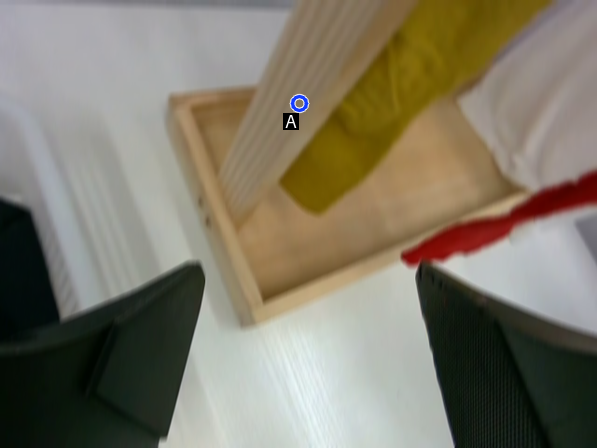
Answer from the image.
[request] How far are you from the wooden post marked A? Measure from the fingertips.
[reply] 9.8 cm
